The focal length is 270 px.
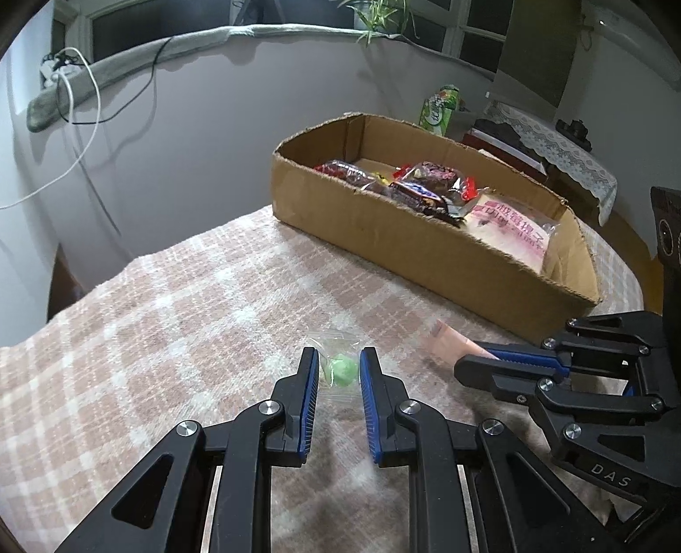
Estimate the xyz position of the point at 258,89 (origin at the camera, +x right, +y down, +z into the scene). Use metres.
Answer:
(-0.172, -0.399, 0.460)

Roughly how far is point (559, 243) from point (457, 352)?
198mm

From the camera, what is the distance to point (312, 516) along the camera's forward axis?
0.090m

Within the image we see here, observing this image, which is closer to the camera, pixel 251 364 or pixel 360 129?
pixel 251 364

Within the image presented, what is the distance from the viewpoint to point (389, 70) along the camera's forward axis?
598mm

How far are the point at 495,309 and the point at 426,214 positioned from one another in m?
0.080

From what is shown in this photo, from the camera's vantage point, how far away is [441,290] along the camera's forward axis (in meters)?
0.178

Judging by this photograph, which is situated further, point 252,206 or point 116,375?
point 252,206

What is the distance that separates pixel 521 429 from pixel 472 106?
1232mm

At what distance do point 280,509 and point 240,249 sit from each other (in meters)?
0.174

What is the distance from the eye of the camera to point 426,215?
139 millimetres

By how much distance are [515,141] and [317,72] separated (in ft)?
2.915

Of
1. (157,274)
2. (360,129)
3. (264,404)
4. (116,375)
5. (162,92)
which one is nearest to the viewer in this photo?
(264,404)

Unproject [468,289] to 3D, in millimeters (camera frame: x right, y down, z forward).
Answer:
(83, 8, 163)

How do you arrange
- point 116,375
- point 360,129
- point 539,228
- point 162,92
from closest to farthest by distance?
point 116,375, point 539,228, point 360,129, point 162,92

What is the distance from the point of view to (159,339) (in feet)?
0.453

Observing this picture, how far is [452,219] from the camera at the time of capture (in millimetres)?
164

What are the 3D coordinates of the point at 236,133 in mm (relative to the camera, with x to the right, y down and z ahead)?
(-225, -313, 504)

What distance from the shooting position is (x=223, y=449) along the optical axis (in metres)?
0.062

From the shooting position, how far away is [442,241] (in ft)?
0.475

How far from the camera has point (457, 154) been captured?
25.4 cm

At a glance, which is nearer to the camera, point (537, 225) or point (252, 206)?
point (537, 225)

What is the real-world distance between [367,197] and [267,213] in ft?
0.372
